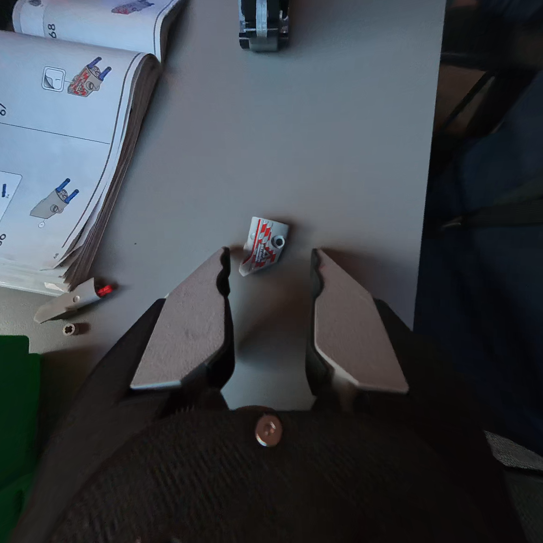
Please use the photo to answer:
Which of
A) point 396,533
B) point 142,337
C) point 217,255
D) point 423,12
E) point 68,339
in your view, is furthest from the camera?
point 423,12

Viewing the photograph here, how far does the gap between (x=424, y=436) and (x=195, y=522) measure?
5.0 centimetres

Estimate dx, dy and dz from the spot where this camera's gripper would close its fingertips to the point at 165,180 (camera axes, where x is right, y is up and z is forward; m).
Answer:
(-0.078, 0.053, 0.016)

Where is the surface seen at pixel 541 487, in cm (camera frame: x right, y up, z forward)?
(22.4, -18.0, 18.9)

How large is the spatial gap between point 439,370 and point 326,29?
0.911 ft

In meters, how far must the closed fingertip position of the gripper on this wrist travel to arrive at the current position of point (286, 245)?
0.01

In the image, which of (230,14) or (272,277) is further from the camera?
(230,14)

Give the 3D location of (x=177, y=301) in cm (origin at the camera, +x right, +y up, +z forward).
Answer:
(-3.7, -1.2, 9.1)

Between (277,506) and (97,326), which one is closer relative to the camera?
(277,506)

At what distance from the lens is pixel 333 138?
0.18 meters

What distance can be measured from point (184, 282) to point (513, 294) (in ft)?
0.76

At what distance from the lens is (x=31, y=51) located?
16.6cm

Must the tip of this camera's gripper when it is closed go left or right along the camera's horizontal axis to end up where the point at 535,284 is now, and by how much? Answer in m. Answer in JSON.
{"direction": "right", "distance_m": 0.186}

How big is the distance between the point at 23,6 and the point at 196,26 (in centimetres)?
13.9

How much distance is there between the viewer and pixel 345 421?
0.168 ft

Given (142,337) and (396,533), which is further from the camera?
(142,337)

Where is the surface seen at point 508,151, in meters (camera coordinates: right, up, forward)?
(0.195, 0.099, 0.187)

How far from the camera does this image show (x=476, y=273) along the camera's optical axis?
0.643 feet

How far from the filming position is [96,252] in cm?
15.6

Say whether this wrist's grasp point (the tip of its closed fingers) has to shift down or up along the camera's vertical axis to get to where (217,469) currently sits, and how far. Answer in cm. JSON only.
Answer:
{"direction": "down", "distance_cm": 5.3}

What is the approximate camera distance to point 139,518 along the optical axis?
39 millimetres

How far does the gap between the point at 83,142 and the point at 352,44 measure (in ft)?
0.76

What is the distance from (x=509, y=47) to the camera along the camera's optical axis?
28.7 cm

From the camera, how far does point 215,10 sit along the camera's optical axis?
8.17 inches

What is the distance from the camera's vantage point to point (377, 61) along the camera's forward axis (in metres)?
0.19

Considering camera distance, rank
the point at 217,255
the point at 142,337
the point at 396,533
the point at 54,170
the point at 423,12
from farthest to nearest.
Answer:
the point at 423,12 > the point at 54,170 > the point at 217,255 > the point at 142,337 > the point at 396,533

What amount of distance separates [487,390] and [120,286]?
30.9 cm
